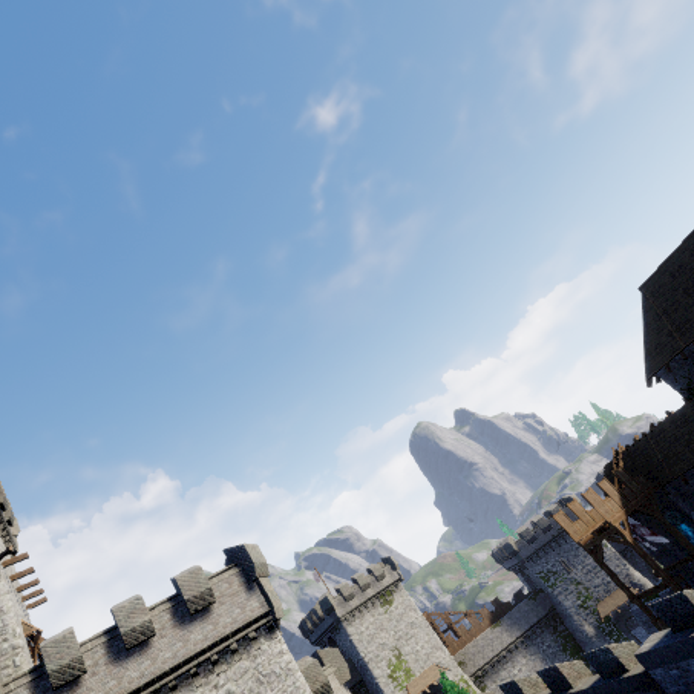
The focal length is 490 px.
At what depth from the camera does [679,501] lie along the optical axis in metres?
35.3

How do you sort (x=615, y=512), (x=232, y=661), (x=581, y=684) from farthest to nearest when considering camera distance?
(x=615, y=512) → (x=232, y=661) → (x=581, y=684)

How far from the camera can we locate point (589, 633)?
5921cm

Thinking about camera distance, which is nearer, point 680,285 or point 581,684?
point 581,684

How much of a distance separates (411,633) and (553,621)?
63.2ft

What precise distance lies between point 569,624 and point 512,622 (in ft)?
21.5

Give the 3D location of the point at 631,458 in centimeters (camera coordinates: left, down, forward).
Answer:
(-2090, 868, 3860)

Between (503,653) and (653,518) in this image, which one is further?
(503,653)

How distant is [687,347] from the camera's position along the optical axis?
119 ft

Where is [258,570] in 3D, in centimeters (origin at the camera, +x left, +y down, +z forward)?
(461, 1139, 2342)

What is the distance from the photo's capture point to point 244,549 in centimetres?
2382

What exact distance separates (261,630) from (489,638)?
4831 cm

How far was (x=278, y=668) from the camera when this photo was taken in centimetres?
2125

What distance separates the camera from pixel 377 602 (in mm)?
57112

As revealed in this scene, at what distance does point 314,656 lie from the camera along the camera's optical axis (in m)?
28.1

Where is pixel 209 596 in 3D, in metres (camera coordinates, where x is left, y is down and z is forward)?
(6.68, 11.99, 21.76)

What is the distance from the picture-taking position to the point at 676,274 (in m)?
38.0

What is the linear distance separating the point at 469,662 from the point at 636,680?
48624 mm

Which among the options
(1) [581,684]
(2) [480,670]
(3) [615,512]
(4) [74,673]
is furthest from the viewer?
(2) [480,670]

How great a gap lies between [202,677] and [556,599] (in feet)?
181

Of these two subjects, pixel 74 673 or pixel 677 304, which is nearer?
pixel 74 673

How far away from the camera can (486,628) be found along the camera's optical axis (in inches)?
2383

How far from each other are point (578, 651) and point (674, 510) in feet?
117
